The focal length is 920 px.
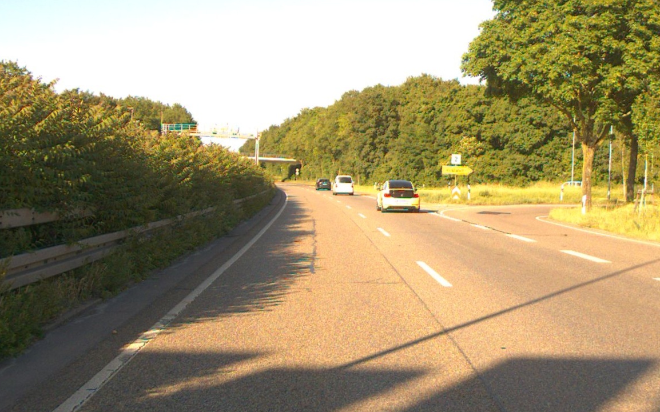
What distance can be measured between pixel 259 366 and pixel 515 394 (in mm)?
2210

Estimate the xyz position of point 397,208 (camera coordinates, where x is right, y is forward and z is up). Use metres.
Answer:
(3.07, 42.15, -0.13)

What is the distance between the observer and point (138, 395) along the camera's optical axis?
266 inches

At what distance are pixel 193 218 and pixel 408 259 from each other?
4722mm

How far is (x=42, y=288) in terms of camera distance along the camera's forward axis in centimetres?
937

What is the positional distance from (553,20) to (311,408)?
1500 inches

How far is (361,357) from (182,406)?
7.39ft

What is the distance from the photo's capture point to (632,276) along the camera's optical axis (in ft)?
50.1

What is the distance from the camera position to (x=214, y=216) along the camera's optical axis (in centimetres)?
2459

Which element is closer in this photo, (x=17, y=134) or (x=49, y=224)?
(x=17, y=134)

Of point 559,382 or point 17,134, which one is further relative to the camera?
point 17,134

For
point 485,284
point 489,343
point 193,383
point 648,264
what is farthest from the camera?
point 648,264

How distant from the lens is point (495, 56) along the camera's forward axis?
4320 cm

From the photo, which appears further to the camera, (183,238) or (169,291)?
(183,238)

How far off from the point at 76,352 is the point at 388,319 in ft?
11.6

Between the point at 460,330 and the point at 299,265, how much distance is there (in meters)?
7.43

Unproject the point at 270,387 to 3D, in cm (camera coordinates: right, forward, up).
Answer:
(-45, 703, -131)

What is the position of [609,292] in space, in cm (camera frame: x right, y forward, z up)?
(396, 1298, -117)

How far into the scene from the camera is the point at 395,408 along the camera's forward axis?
6503 mm

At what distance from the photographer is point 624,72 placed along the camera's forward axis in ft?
133

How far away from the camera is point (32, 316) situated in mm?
8347

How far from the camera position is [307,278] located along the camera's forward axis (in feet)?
48.4

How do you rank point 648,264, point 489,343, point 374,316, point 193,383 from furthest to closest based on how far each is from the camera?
point 648,264 → point 374,316 → point 489,343 → point 193,383
